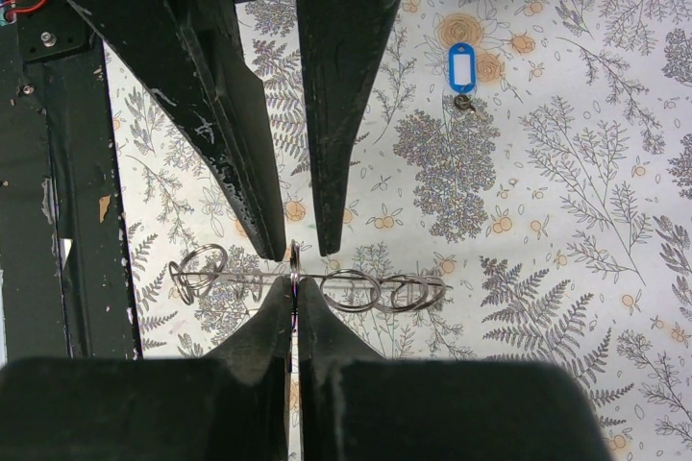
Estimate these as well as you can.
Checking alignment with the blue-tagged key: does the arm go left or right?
right
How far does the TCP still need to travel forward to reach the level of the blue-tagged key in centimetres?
~27.9cm
